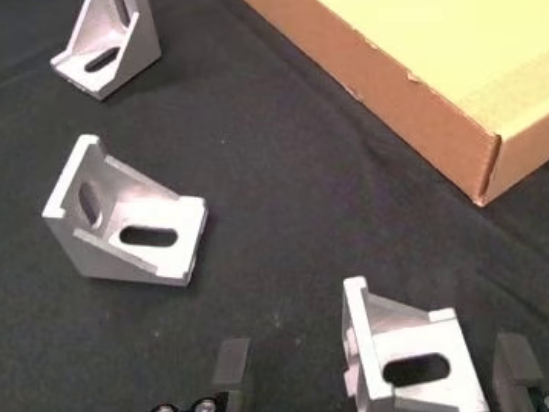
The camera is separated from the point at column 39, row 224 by 0.245 meters.
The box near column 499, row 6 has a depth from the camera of 0.309 meters.
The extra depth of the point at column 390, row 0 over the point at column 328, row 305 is 0.101 meters.
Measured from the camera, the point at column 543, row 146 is 0.229 meters away.
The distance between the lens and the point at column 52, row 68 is 0.297 meters.
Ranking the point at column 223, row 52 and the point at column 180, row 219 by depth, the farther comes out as the point at column 223, row 52.
